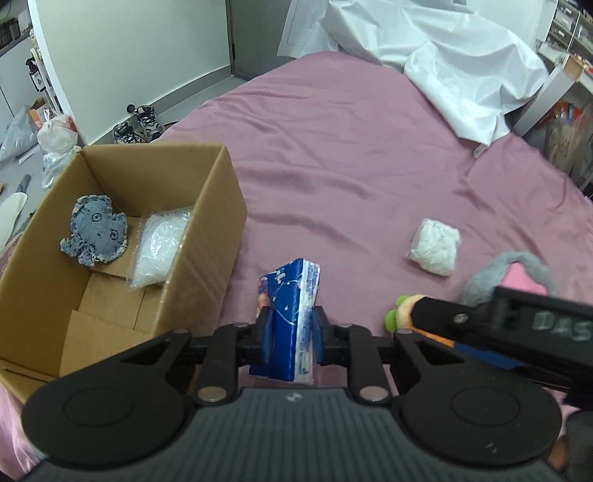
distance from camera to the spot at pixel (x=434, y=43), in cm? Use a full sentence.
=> The spot at pixel (x=434, y=43) is at a depth of 43.2 centimetres.
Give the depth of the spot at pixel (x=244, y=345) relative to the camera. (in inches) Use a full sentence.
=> The spot at pixel (x=244, y=345) is at a depth of 3.7 inches.
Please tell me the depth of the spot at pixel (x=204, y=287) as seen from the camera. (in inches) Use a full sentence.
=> The depth of the spot at pixel (x=204, y=287) is 6.2 inches.
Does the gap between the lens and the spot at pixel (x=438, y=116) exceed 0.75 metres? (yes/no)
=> no
